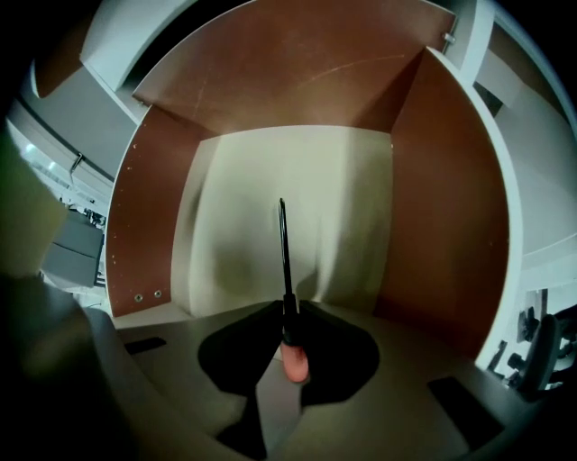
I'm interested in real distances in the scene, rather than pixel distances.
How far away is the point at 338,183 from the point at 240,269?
13.6cm

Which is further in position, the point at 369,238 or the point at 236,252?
the point at 236,252

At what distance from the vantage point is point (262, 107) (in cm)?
11.7

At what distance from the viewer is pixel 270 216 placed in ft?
0.451

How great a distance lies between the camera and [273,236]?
0.135 m

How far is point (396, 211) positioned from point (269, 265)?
5.18 inches

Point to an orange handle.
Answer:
[295, 362]

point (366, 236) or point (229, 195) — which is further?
point (229, 195)

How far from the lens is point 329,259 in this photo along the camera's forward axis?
0.122 metres

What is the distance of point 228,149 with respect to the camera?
0.159 metres

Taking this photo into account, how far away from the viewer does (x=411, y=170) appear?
0.081 metres

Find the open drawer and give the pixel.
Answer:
(297,171)

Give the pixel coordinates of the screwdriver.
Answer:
[285, 269]

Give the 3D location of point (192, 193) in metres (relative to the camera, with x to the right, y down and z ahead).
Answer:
(-0.142, -0.058, 0.167)

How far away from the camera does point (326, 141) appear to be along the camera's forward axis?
0.130 m

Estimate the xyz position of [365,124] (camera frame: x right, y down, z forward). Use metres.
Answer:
(0.081, -0.118, 0.113)

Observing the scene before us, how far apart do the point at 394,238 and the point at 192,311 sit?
26.3 centimetres

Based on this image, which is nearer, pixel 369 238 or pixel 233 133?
pixel 369 238

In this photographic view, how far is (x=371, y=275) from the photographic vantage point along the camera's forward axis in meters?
0.112

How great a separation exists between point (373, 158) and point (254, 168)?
0.428 feet
